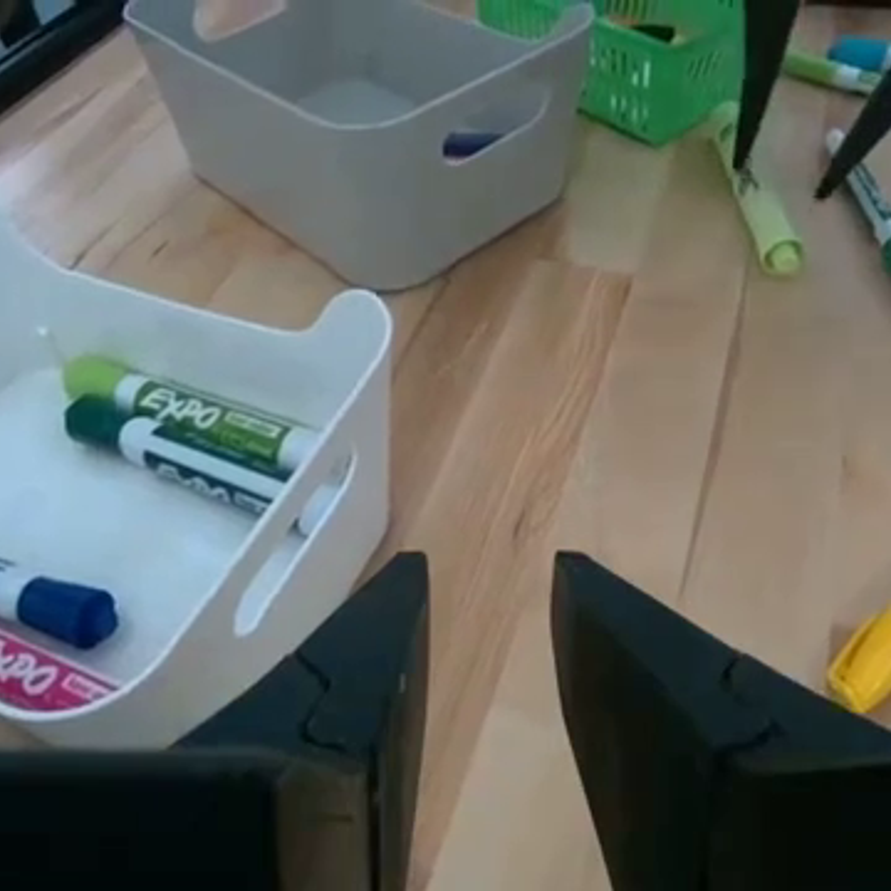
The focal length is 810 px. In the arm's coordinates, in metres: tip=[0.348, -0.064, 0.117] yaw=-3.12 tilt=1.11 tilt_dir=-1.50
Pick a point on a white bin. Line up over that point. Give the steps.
White bin: at (402, 82)
Where the gripper would land: (512, 870)
Error right in the picture ≈ -0.029 m
Error up in the picture ≈ 0.395 m
Picture right, in the arm's axes = (cos(yaw), sin(yaw)) = (cos(-3.12), sin(-3.12)) = (-1.000, -0.022)
Picture up, in the arm's axes = (-sin(yaw), cos(yaw)) = (0.022, -1.000)
Move = error right × picture right + error up × picture up = -0.029 × (-1.000, -0.022) + 0.395 × (0.022, -1.000) = (0.038, -0.394) m
Goal = tip + move = (0.348, -0.064) + (0.038, -0.394) = (0.386, -0.458) m
Distance to move = √(0.038² + (-0.394)²) = 0.396 m
Lined up to begin with (within 0.02 m)? 0.396 ≥ 0.02, so no
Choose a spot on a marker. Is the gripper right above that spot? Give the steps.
Marker: at (879, 652)
Where the gripper would land: (512, 870)
Error right in the picture ≈ 0.103 m
Error up in the picture ≈ 0.049 m
Picture right, in the arm's axes = (cos(yaw), sin(yaw)) = (cos(-3.12), sin(-3.12)) = (-1.000, -0.022)
Picture up, in the arm's axes = (-sin(yaw), cos(yaw)) = (0.022, -1.000)
Move = error right × picture right + error up × picture up = 0.103 × (-1.000, -0.022) + 0.049 × (0.022, -1.000) = (-0.102, -0.051) m
Goal = tip + move = (0.348, -0.064) + (-0.102, -0.051) = (0.246, -0.115) m
Distance to move = √((-0.102)² + (-0.051)²) = 0.114 m
Lined up (within 0.02 m)? 0.114 ≥ 0.02, so no
